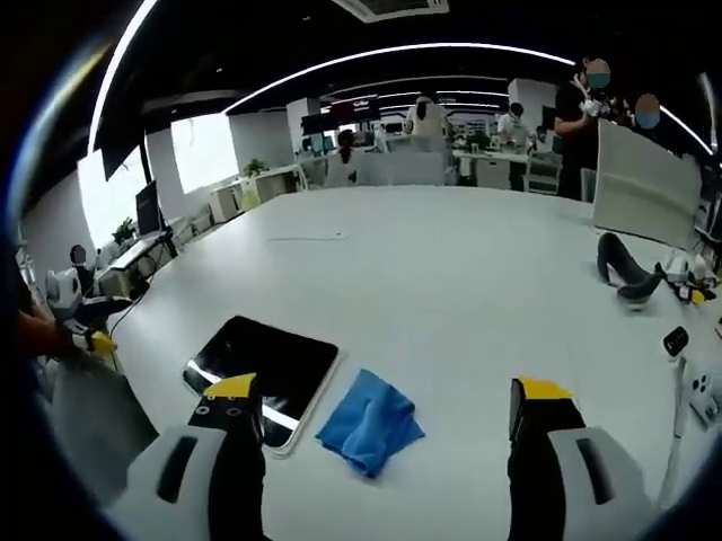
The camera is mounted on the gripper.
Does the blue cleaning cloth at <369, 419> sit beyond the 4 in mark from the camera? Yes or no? yes
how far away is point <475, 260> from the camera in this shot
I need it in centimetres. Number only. 44.7
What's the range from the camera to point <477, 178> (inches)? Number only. 93.9
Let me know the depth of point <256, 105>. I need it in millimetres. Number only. 4014
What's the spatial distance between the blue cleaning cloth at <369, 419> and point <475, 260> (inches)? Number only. 14.6
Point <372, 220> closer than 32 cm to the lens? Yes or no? no
